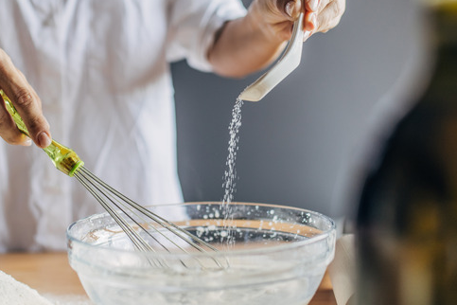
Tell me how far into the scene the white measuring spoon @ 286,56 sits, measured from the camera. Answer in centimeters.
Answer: 61.4 centimeters
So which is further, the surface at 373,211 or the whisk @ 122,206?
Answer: The whisk @ 122,206
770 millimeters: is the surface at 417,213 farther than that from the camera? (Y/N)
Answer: N
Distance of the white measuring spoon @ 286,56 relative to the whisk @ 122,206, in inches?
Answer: 7.1 inches
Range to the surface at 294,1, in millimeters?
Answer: 692 millimeters
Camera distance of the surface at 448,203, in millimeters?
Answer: 396 millimeters
